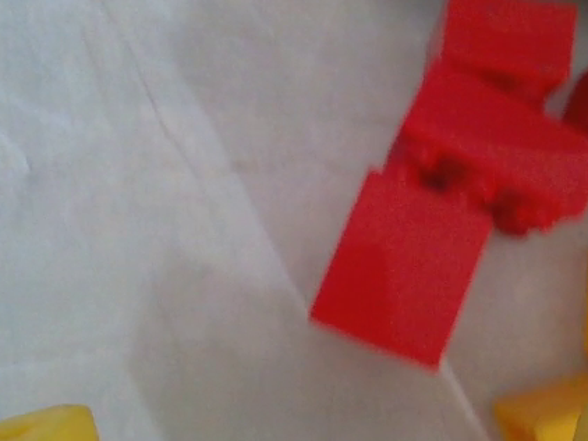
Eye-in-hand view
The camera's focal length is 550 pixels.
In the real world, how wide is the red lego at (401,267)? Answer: 0.030m
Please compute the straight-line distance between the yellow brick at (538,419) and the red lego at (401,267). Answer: 0.050m
